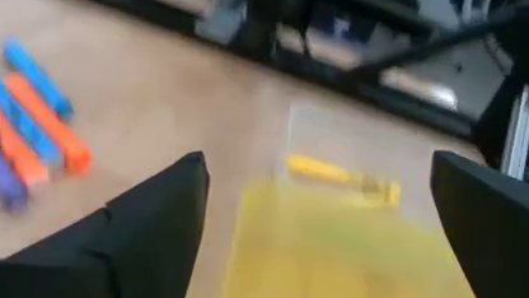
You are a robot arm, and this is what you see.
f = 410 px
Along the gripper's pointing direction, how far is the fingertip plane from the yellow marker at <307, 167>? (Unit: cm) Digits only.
28.2
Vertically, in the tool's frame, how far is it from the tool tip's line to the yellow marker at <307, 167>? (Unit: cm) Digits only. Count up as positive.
-16.3
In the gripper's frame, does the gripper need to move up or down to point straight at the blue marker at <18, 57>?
down
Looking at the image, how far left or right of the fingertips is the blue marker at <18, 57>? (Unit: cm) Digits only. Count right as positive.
-26.9
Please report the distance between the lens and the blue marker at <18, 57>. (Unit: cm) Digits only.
40.6
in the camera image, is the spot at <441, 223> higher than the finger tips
no
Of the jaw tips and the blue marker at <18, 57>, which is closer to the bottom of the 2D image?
the jaw tips
